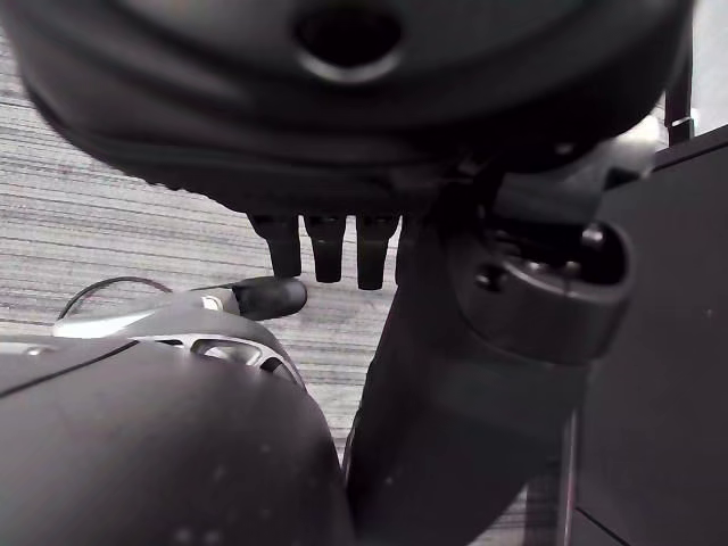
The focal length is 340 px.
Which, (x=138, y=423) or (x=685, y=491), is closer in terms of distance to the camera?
(x=138, y=423)

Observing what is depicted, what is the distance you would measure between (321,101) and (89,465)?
0.073 m

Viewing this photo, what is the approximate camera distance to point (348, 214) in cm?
8.2

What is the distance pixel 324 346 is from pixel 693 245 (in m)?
0.489

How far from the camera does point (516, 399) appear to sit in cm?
6.5

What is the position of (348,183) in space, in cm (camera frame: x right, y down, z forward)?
(-0.3, -1.9, 6.3)

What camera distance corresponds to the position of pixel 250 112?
1.88 inches

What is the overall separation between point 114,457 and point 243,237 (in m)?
0.535

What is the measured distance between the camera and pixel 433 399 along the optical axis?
72 millimetres

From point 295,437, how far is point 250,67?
87 mm

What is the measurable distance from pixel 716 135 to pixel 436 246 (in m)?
0.400

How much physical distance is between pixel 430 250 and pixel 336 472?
0.231 feet

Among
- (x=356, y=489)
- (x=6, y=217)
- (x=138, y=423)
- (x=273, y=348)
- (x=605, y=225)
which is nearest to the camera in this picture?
(x=605, y=225)

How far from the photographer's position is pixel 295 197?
0.070 m

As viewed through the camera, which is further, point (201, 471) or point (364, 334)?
point (364, 334)

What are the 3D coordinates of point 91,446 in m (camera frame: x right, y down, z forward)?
(-0.052, 0.031, 0.065)

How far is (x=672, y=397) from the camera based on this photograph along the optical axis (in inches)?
12.57

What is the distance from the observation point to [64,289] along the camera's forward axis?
510 mm

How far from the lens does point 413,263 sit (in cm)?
7.2

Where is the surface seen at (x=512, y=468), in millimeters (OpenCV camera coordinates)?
(32, 40, 75)

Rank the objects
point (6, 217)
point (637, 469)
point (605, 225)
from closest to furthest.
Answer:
1. point (605, 225)
2. point (637, 469)
3. point (6, 217)

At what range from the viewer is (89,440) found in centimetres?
6.7

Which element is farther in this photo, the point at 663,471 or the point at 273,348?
the point at 663,471
